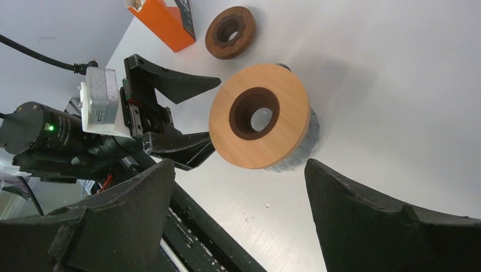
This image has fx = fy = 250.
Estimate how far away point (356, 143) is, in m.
0.310
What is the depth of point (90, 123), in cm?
22.8
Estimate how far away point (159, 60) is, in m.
0.550
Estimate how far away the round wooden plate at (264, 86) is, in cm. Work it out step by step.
Actual size: about 11.7 cm
Opposite edges: (243, 166), (277, 65)
Apparent size = sqrt((277 - 243)^2 + (166 - 65)^2) = 107 px
Depth = focal length * actual size / apparent size = 250 * 11.7 / 107 = 27.3 cm
